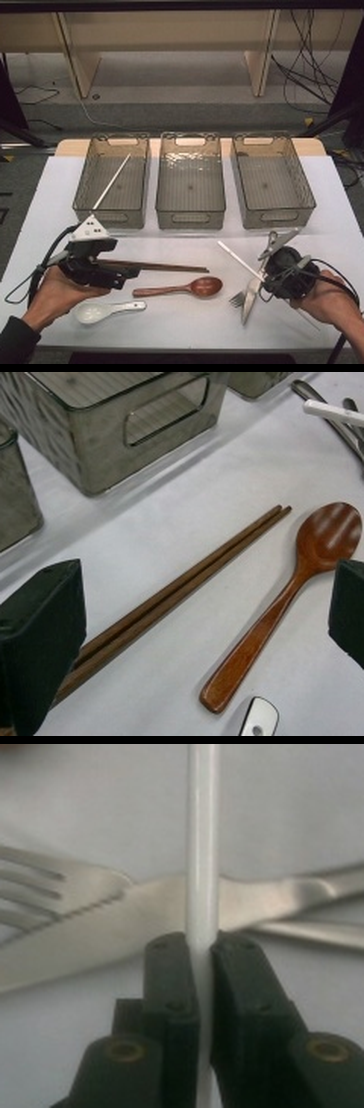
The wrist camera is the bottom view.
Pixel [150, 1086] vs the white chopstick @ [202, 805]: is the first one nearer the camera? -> yes
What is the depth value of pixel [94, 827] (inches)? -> 6.0in.
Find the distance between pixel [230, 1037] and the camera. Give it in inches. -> Roughly 3.0in.
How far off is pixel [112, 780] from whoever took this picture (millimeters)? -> I'd estimate 155mm.
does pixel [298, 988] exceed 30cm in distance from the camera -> no
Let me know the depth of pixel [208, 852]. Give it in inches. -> Estimated at 3.3in.
